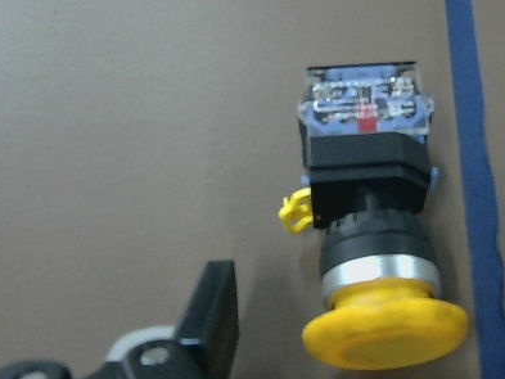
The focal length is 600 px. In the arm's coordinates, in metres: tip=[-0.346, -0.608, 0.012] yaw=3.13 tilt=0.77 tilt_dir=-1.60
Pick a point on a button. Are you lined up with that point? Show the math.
Button: at (370, 172)
Spot straight below the gripper: (375, 287)
Offset right in the picture ≈ -0.001 m
Offset up in the picture ≈ 0.022 m
Picture right, in the arm's axes = (cos(yaw), sin(yaw)) = (cos(3.13), sin(3.13)) = (-1.000, 0.012)
Picture up, in the arm's axes = (-sin(yaw), cos(yaw)) = (-0.012, -1.000)
Move = offset right × picture right + offset up × picture up = -0.001 × (-1.000, 0.012) + 0.022 × (-0.012, -1.000) = (0.001, -0.022) m
Target = tip + move = (-0.346, -0.608) + (0.001, -0.022) = (-0.345, -0.630) m
Length of the move = √(0.001² + (-0.022)²) = 0.022 m
Lined up (within 0.02 m)? 0.022 ≥ 0.02, so no
